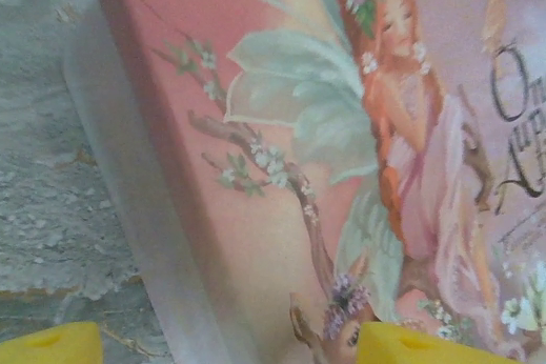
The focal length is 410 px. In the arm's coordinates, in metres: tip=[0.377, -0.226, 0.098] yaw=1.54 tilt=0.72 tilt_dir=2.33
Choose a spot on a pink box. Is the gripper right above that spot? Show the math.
Pink box: pixel (302, 128)
Going straight down, the gripper lands at: (115, 282)
Error right in the picture ≈ 0.019 m
Error up in the picture ≈ 0.050 m
Picture right, in the arm's axes = (cos(yaw), sin(yaw)) = (cos(1.54), sin(1.54)) = (0.031, 1.000)
Picture up, in the arm's axes = (-sin(yaw), cos(yaw)) = (-1.000, 0.031)
Move = error right × picture right + error up × picture up = 0.019 × (0.031, 1.000) + 0.050 × (-1.000, 0.031) = (-0.049, 0.021) m
New position = tip + move = (0.377, -0.226) + (-0.049, 0.021) = (0.328, -0.205) m
Length of the move = √((-0.049)² + 0.021²) = 0.053 m
Lined up (within 0.02 m)? 0.053 ≥ 0.02, so no
